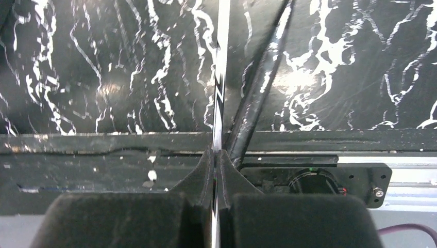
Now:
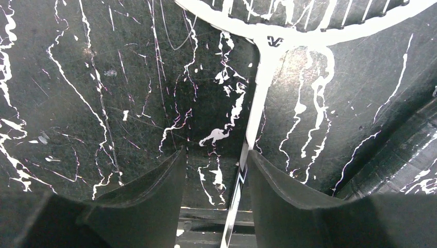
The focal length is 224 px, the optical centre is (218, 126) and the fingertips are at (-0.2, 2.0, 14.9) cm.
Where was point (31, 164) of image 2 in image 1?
[61, 107]
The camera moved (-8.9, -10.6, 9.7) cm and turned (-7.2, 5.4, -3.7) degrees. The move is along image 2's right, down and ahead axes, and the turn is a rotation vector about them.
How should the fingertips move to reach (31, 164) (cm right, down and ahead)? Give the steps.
In image 1: (61, 107)
Lens distortion: small
With the camera's turn undone = (61, 107) rotated by (7.2, -5.4, 3.7) degrees = (26, 64)
Disparity in y = 64 - 164 = -100 px
Pixels from centre = 64 - 126 = -62 px
Depth = (focal length * move down - pixels from centre * move ahead) / disparity = (224 * (-10.6) - (-62) * 9.7) / (-100) = (-2374.4 - (-601.4)) / (-100) = -1773 / (-100) = 17.7 cm
Right of the camera ~ -15.1 cm
Down from the camera ~ 3.0 cm
From the fingertips = (right, down, depth) - fingertips = (-15.1, 3.0, 17.7) - (-0.2, 2.0, 14.9) = (-14.9, 1.0, 2.8) cm
Between the fingers? no
